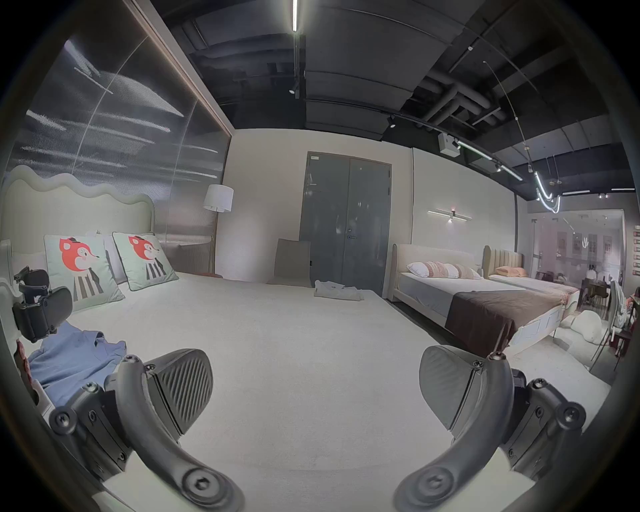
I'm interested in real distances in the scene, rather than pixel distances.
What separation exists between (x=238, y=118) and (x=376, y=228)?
3219 mm

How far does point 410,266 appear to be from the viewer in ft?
8.850

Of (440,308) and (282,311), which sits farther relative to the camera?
(440,308)

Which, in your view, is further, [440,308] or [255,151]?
[255,151]

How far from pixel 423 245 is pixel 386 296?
1.118m

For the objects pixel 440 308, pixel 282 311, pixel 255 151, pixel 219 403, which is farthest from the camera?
pixel 255 151

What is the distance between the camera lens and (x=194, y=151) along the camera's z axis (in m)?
1.812

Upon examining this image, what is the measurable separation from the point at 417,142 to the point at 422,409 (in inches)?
159.56

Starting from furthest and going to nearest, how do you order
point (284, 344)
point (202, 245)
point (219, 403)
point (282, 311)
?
point (202, 245)
point (282, 311)
point (284, 344)
point (219, 403)

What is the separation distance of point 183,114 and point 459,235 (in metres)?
4.772

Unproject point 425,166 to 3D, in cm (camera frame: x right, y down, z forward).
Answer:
(197.9, -171.0, 294.9)

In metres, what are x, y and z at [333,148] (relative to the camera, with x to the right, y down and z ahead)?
(0.228, -1.823, 2.836)

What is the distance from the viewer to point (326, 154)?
2837mm

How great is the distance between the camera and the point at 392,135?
9.487 ft

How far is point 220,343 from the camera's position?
491mm

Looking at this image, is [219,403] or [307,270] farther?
[307,270]

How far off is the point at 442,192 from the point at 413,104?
1.837 meters

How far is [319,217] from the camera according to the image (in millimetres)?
2911

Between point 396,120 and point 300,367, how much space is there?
13.505 feet

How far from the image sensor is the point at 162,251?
104.1cm

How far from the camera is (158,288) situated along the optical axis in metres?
0.838

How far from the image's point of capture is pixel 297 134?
108.96 inches

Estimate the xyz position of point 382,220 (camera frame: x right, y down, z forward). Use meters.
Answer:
(1.024, -0.600, 2.992)
